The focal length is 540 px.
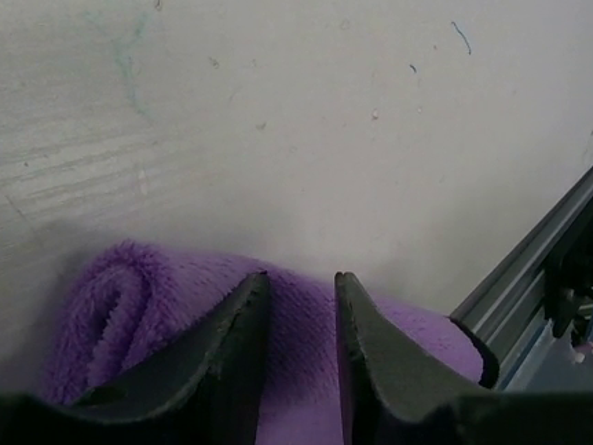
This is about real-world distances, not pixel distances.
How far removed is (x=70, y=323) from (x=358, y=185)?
11.0cm

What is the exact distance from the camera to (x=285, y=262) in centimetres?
17.3

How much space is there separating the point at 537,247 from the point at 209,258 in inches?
11.12

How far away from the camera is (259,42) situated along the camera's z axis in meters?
0.15

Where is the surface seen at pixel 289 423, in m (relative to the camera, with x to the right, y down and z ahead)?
(-0.002, 0.057, 0.156)

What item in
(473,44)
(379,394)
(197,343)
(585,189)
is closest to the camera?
(379,394)

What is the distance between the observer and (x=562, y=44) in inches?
13.32

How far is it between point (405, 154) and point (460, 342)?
0.08 m

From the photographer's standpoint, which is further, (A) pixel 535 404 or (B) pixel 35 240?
(B) pixel 35 240

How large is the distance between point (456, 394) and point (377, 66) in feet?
0.48

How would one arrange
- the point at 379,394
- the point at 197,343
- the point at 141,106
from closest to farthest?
the point at 379,394, the point at 197,343, the point at 141,106

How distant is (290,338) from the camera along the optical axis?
15.0 cm

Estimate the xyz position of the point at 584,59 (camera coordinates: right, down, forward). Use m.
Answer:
(0.215, -0.121, 0.381)

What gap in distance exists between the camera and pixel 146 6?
4.83 inches

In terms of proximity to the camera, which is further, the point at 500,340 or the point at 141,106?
the point at 500,340

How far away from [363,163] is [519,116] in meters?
0.15

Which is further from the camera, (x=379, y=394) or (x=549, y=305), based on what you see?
(x=549, y=305)

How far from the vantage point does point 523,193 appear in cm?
32.6

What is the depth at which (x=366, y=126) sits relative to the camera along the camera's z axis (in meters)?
0.19

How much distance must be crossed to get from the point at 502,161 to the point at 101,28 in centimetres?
23.8

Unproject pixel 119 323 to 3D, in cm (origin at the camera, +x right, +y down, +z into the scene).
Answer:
(-3.8, 2.2, 12.0)

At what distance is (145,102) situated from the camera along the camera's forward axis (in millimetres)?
127

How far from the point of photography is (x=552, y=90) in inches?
13.30
